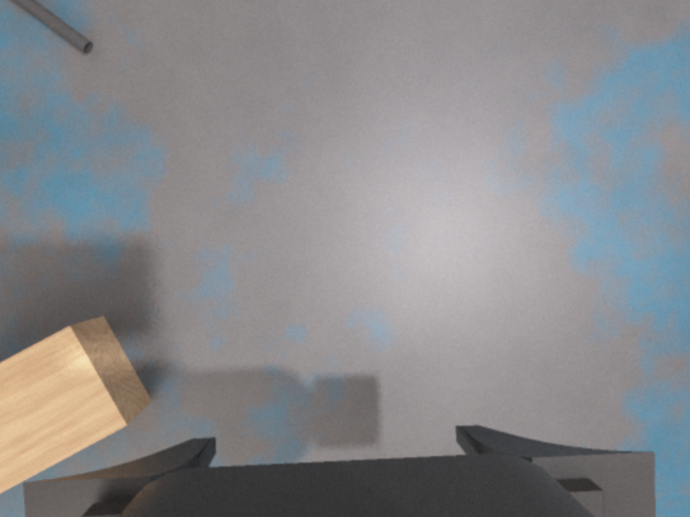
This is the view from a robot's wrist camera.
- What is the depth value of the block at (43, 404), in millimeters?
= 176
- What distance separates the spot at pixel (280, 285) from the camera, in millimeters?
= 213
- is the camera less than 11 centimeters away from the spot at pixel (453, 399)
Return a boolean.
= False
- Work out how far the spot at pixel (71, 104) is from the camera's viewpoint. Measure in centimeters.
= 20.5
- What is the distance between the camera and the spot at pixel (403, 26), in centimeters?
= 21.7
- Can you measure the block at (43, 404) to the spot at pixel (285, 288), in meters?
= 0.105
